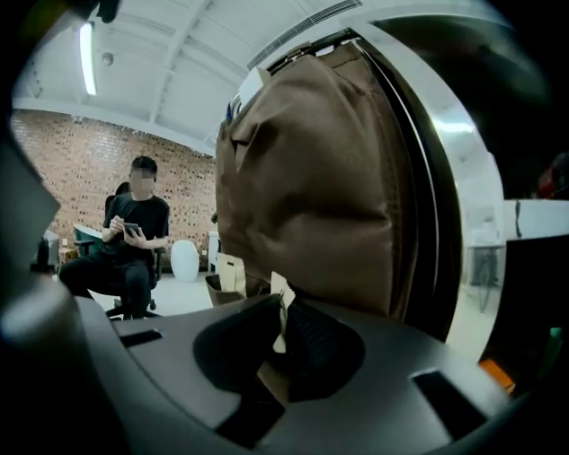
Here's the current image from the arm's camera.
Which of the thin cream card at column 282, row 291 or the spot at pixel column 185, row 222 is the shorter distance from the camera? the thin cream card at column 282, row 291
What's the distance between the spot at pixel column 248, row 135 and the thin cream card at column 282, row 291 (m)? around 0.125 metres
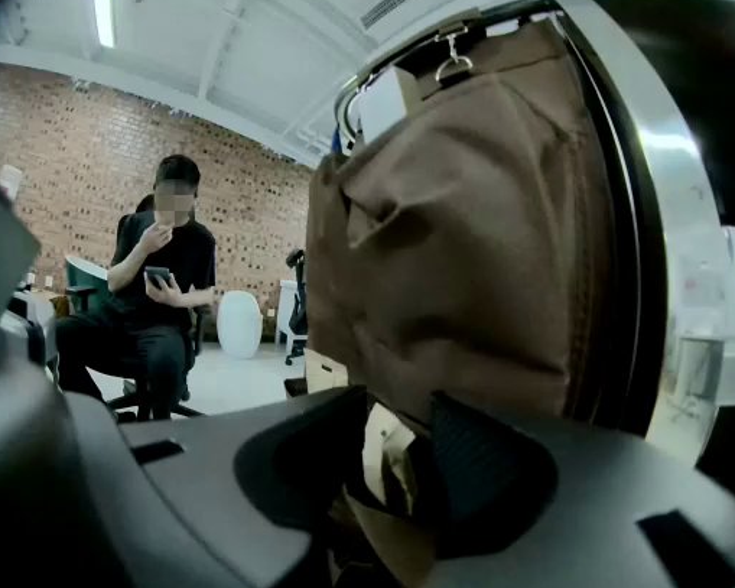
Which of the spot at pixel column 295, row 106 or the spot at pixel column 503, row 256 is the shorter distance from the camera? the spot at pixel column 503, row 256
What's the distance between the brown fabric at column 474, row 244 and the spot at pixel column 221, row 353 (m)? around 2.639 metres
